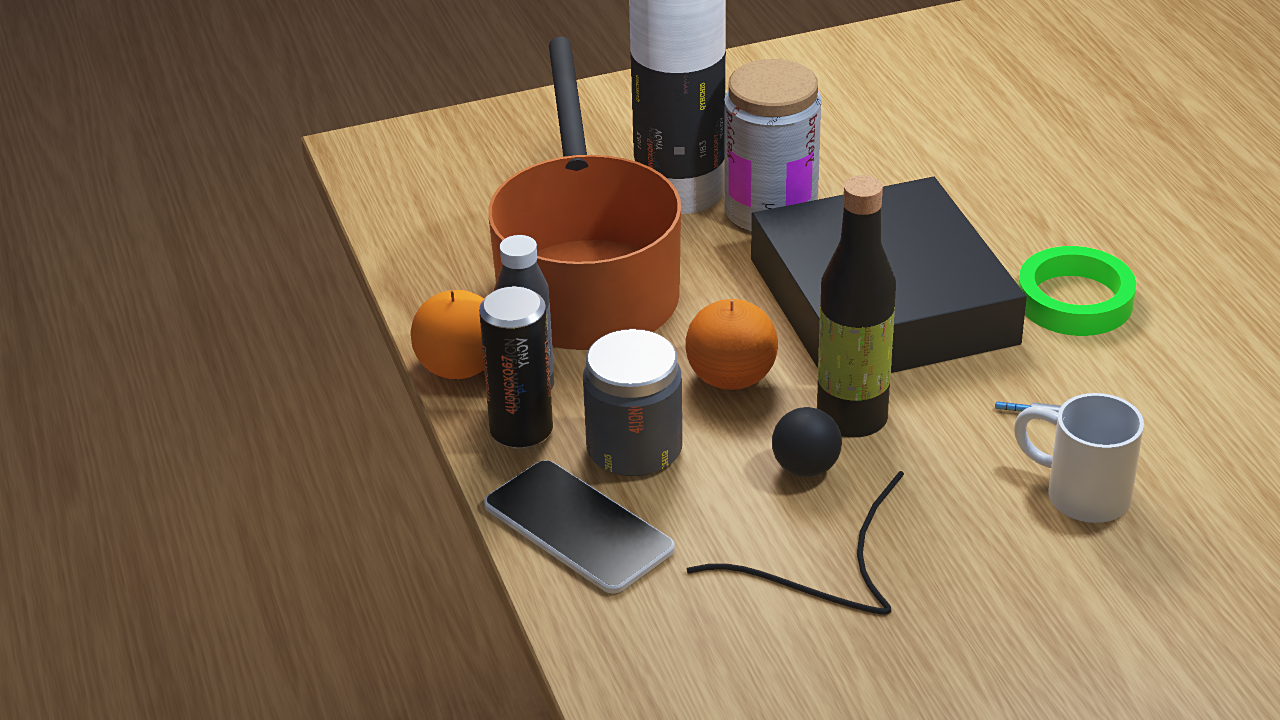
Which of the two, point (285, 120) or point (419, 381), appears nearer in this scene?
point (419, 381)

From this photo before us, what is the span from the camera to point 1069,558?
5.507 ft

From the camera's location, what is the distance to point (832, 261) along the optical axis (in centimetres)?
172.0

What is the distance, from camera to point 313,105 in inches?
155.17

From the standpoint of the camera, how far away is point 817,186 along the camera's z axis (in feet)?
6.649

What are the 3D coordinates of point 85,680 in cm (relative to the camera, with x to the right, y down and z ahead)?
(-72.5, 41.9, 283.0)

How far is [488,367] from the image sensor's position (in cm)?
175.2

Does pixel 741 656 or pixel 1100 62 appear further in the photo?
pixel 1100 62

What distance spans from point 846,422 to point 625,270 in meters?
0.233

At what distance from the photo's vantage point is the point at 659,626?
1631mm

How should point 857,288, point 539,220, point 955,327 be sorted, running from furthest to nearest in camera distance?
1. point 539,220
2. point 955,327
3. point 857,288

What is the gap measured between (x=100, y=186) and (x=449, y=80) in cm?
67.0

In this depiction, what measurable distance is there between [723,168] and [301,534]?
3.946 feet

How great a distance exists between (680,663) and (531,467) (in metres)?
0.244

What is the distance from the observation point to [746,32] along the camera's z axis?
13.492ft

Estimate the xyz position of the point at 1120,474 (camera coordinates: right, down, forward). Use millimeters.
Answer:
(374, 89, 1682)

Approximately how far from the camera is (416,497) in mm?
3096
